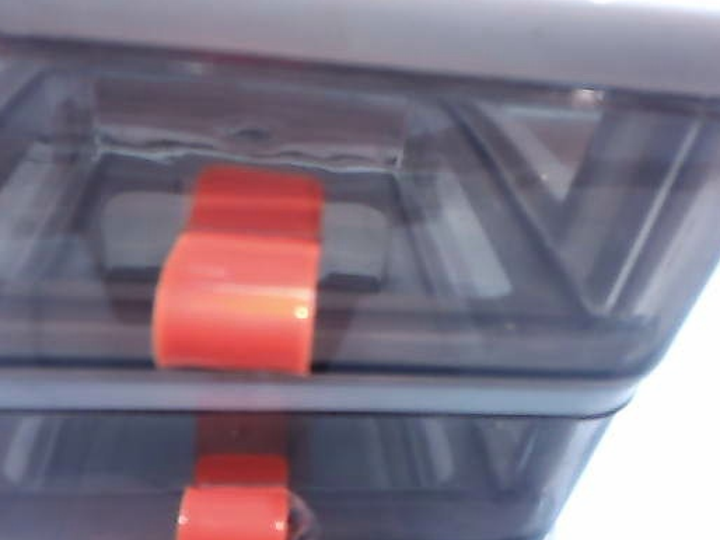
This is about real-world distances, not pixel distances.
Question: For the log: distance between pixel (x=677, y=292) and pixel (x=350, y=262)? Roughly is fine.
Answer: 0.06 m

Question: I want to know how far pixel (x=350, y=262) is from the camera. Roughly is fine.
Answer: 0.10 m

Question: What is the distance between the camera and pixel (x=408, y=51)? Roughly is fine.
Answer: 0.08 m

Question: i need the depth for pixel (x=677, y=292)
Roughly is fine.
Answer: 0.11 m

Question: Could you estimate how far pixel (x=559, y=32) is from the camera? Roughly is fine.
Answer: 0.08 m

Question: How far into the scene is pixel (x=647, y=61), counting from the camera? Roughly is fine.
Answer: 0.08 m

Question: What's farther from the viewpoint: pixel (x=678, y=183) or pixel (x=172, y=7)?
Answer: pixel (x=678, y=183)

